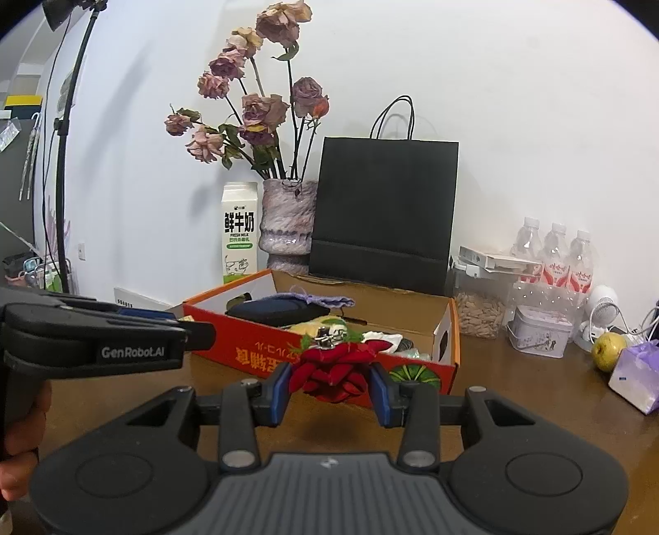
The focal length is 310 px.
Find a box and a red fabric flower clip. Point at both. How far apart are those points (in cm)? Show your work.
Box: at (241, 196), depth: about 56.3 cm
Red fabric flower clip: at (335, 374), depth: about 12.9 cm
Difference across the image: about 29.2 cm
Depth difference = 56.3 - 12.9 = 43.4 cm
Distance = sqrt(difference across the image^2 + depth difference^2) = sqrt(29.2^2 + 43.4^2) = 52.3 cm
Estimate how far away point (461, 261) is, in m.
0.51
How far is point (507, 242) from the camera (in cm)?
53.6
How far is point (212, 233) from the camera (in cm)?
80.8
